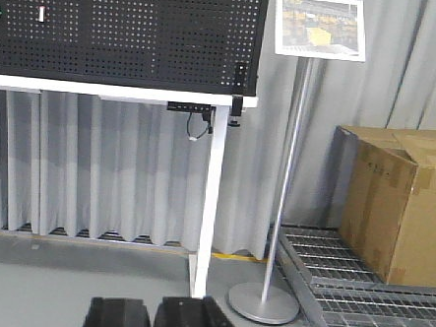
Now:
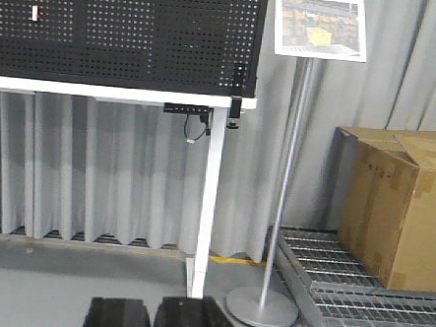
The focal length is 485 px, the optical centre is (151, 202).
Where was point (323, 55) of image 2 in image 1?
[323, 55]
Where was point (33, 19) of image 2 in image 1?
[40, 19]
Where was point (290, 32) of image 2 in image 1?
[291, 33]
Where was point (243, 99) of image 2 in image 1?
[244, 98]
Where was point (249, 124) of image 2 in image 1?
[251, 123]
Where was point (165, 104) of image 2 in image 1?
[168, 103]
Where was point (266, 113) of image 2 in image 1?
[267, 112]
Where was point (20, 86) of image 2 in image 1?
[27, 85]
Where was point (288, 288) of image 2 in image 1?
[290, 284]
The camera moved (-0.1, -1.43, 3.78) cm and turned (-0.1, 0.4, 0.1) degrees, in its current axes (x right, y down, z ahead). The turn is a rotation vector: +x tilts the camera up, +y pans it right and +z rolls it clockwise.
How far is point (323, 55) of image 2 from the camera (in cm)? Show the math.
Same point in image 1: (323, 55)
Lens distortion: small
Corrected for the turn = (323, 55) rotated by (0.1, -0.4, -0.1) degrees = (319, 54)
Disparity in x = 319 - 323 = -4 px, too small to triangulate
Depth ≈ 148.5 cm
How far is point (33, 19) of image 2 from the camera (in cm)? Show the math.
Same point in image 1: (40, 19)
Lens distortion: small
Corrected for the turn = (40, 19) rotated by (0.1, -0.4, -0.1) degrees = (36, 18)
Disparity in x = 36 - 33 = 3 px, too small to triangulate
Depth ≈ 131.5 cm
